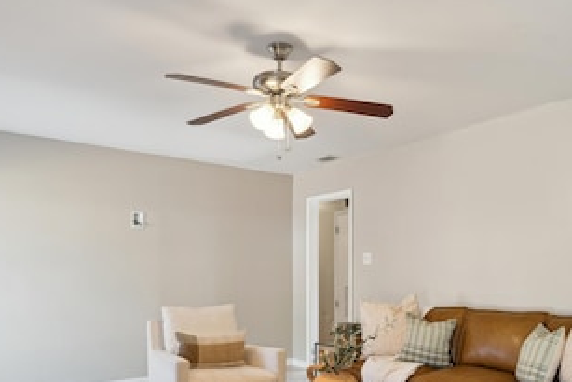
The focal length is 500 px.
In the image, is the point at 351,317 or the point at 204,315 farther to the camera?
the point at 351,317

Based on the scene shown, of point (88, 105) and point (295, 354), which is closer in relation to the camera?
point (88, 105)

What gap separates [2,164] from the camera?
4845mm

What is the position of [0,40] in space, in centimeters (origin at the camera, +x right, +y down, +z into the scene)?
(-143, -74, 303)

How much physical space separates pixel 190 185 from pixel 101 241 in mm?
1062

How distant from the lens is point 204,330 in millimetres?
3831

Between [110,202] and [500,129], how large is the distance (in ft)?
12.0

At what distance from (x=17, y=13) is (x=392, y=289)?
3.45 m

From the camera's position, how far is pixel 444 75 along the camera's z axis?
10.3 feet

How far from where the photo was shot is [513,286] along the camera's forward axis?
358 centimetres

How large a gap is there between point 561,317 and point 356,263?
7.67 feet

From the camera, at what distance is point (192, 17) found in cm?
262

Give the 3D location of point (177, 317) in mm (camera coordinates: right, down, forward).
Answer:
(-789, 973, 3850)

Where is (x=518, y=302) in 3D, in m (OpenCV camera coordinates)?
(1.77, 0.84, 3.52)

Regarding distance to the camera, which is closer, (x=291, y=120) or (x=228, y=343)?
(x=291, y=120)

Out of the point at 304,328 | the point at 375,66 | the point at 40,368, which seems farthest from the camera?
the point at 304,328

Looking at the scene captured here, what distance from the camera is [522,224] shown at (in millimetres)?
3606

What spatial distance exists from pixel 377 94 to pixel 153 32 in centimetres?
145

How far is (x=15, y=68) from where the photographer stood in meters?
3.40

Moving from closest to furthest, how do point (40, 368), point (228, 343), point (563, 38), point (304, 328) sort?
point (563, 38)
point (228, 343)
point (40, 368)
point (304, 328)

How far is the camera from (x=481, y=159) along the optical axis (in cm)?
401

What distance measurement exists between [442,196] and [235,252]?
252 cm

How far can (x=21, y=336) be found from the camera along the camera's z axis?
4686 millimetres
